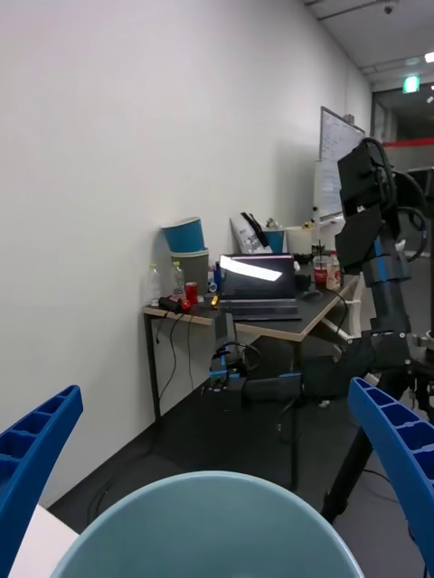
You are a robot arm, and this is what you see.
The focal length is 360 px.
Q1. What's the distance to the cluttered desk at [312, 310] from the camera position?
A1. 156.5 cm from the camera.

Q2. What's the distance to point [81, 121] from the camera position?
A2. 134.9 cm from the camera.

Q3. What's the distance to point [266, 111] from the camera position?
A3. 261.4 cm from the camera.

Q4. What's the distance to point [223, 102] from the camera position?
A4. 214.3 cm from the camera.

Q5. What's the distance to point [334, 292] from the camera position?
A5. 180.4 cm from the camera.

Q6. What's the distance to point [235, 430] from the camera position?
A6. 184.0 cm from the camera.

